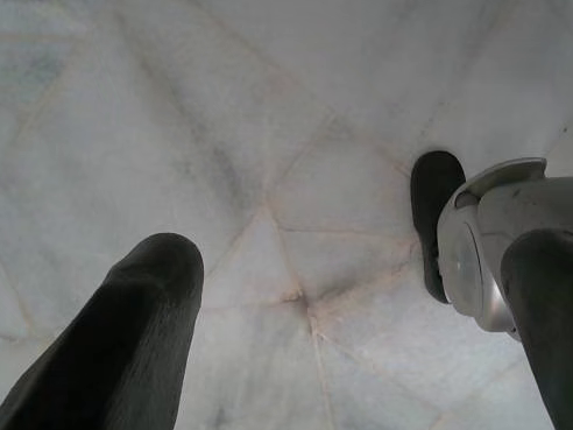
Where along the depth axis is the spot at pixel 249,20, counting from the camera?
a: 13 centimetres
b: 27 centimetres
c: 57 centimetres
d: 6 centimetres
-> c: 57 centimetres
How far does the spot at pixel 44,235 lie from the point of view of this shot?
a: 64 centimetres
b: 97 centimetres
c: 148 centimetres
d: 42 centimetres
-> a: 64 centimetres
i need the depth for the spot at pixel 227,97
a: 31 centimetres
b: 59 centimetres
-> b: 59 centimetres
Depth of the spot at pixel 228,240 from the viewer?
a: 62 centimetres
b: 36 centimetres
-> a: 62 centimetres
